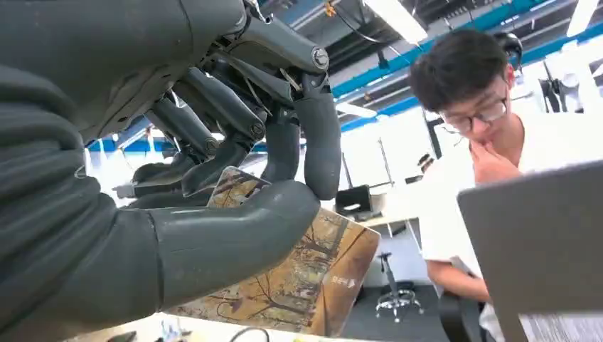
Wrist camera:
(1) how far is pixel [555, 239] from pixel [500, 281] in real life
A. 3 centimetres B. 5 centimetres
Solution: B
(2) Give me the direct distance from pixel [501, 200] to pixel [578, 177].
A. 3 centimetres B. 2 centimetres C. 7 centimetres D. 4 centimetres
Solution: D
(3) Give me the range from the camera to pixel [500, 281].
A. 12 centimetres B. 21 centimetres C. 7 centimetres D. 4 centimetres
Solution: B
